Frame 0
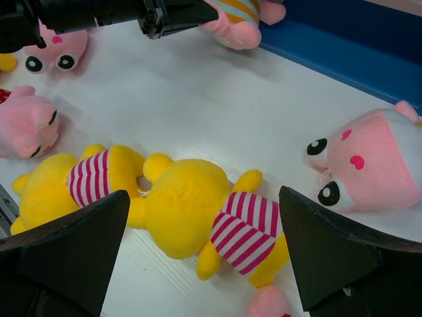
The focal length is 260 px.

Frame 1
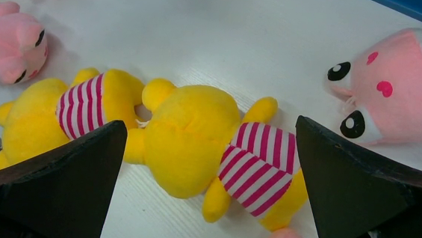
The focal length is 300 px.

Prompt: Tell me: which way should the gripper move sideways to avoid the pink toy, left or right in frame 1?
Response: right

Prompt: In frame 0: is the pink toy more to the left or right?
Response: left

